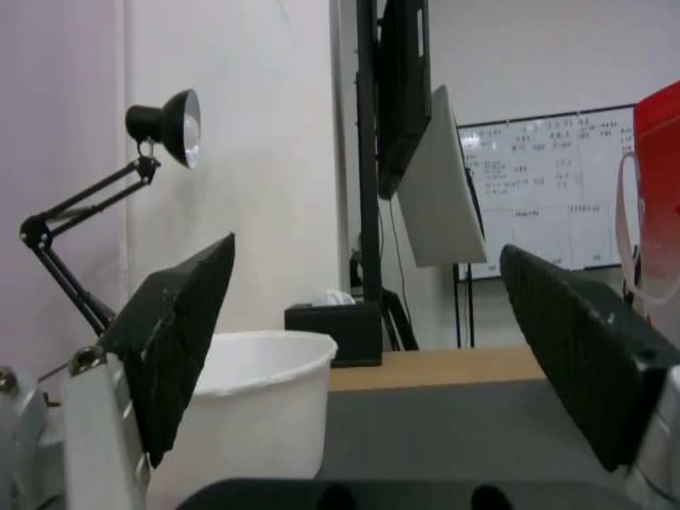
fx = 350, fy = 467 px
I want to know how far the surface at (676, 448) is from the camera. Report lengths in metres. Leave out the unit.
0.07

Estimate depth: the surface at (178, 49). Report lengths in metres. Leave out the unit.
0.87

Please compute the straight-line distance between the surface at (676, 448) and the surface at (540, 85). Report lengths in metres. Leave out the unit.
3.31

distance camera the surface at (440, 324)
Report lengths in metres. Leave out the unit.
2.93

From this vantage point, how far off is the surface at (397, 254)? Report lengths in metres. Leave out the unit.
2.95

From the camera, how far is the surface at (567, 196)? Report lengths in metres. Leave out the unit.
2.67

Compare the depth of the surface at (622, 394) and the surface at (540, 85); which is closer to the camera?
surface at (622, 394)

